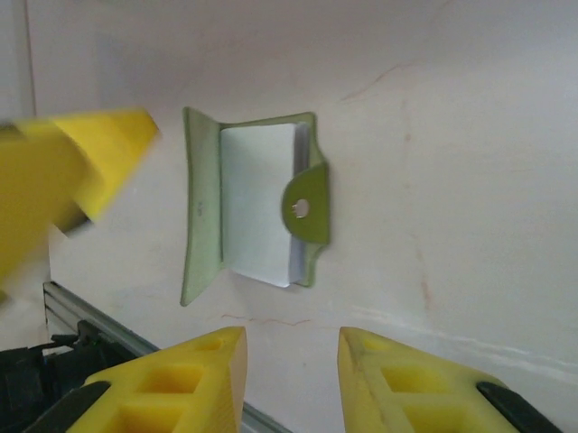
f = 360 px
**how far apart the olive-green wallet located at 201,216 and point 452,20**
16.9 cm

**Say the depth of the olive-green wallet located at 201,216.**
22.6 cm

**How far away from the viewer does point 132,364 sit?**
7.1 cm

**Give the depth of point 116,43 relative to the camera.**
37.2 cm

